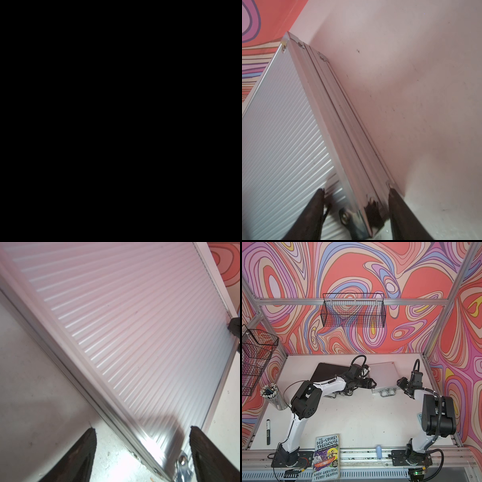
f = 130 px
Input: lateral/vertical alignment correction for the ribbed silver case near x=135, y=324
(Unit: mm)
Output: left: 3 / up: 65
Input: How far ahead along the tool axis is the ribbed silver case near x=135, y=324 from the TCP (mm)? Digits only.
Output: 36
